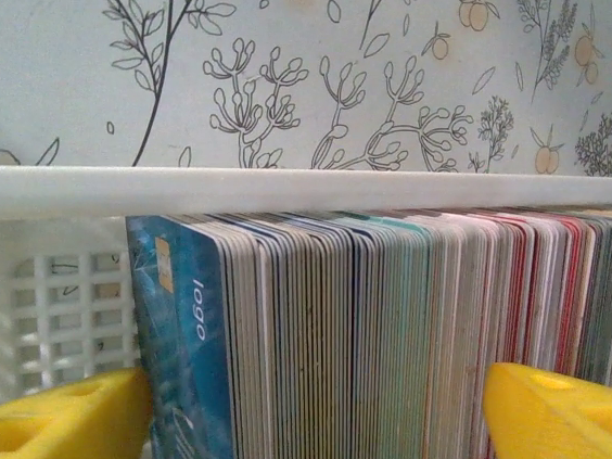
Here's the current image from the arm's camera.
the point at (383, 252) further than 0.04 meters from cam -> yes
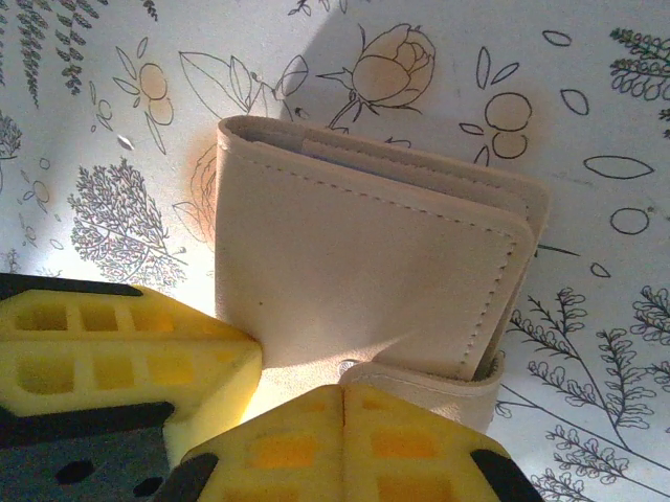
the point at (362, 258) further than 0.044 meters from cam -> yes
